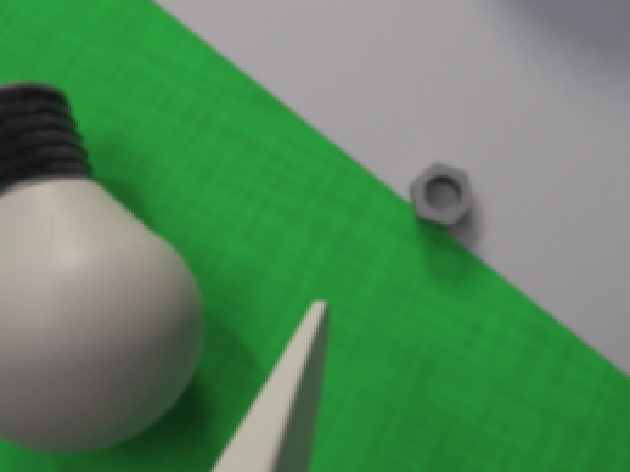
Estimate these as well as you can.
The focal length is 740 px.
What's the z-distance of the bulb at (59,288) from the camera? (Unit: mm)
157mm
How far does the nut at (446,178) lie from the point of view of this shot? (Unit: mm)
204mm
If I'm looking through this camera, how far away is pixel (249,171)? (Unit: mm)
213mm
How far into the scene is pixel (575,227), counting from the camera? (Unit: mm)
205mm
Could you tell me how far apart the nut at (446,178) and the bulb at (59,288) really are? (Unit: mm)
101mm
